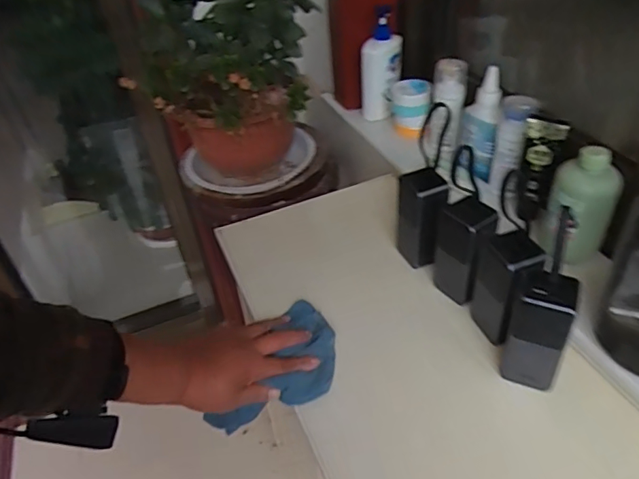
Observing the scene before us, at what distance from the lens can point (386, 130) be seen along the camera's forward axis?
925 millimetres

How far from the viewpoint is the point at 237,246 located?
2.597ft

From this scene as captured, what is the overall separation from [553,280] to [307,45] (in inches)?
21.50

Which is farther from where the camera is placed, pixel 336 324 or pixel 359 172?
pixel 359 172

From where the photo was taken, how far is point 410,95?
0.855m

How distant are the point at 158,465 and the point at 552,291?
1166 millimetres

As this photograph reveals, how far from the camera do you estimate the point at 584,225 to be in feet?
1.950

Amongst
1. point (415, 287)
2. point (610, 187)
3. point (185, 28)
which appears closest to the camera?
point (610, 187)

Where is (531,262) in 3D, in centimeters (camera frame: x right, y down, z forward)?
(21.4, 2.3, 51.5)

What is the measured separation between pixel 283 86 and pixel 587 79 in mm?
480

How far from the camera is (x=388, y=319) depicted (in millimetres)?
684

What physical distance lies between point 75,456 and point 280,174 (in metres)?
0.955

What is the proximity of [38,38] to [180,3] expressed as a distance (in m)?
0.588

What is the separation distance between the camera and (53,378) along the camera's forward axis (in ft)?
1.312

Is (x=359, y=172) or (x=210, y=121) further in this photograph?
(x=359, y=172)

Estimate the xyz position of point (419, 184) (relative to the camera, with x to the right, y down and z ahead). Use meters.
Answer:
(0.124, -0.068, 0.636)

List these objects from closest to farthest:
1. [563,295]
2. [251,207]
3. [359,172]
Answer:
[563,295] → [251,207] → [359,172]

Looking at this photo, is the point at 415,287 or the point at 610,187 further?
the point at 415,287

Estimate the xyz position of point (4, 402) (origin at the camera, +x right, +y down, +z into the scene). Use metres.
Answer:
(-0.231, 0.120, 0.387)

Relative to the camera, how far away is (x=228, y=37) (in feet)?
2.608

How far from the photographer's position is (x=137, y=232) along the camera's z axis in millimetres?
1916

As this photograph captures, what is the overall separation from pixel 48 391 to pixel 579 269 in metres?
0.577

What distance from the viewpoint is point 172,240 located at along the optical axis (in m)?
1.838
